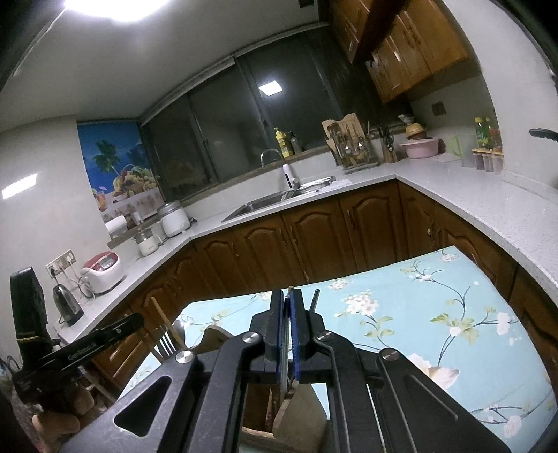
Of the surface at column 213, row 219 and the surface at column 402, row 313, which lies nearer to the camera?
The surface at column 402, row 313.
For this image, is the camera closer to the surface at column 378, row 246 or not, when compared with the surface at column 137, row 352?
No.
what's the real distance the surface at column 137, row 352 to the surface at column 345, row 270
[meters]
About 1.34 m.
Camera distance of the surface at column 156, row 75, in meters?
About 1.22 m.
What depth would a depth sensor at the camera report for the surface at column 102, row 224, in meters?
About 1.23 m.
